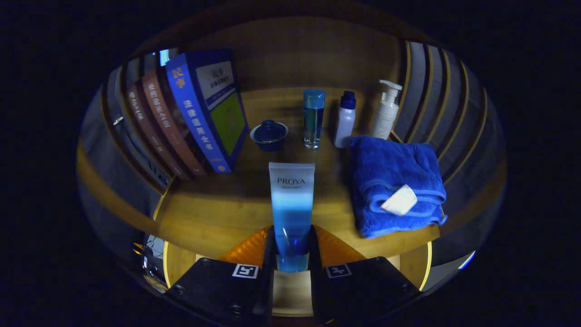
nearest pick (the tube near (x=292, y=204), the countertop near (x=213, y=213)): tube
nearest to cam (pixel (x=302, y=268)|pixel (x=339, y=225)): pixel (x=302, y=268)
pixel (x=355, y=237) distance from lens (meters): 0.146
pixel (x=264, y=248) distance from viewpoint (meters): 0.095
